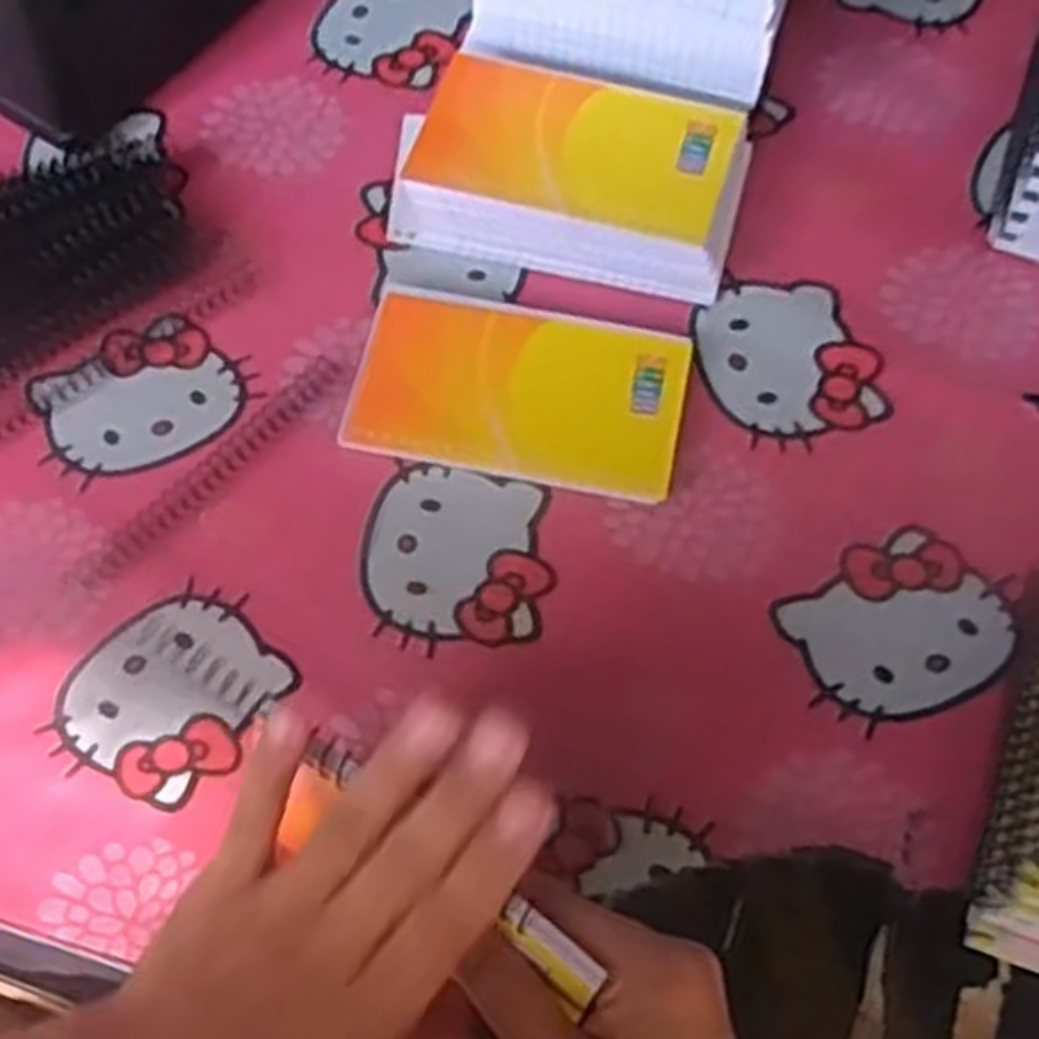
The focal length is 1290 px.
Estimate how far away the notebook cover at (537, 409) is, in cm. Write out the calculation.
Opposite edges: (358, 364), (683, 422)
Real size ≈ 13.4 cm
Size in pixels = √((683 - 358)² + (422 - 364)²) = 330 px
Distance = focal length × real size / size in pixels = 1290 × 13.4 / 330 = 52.4 cm
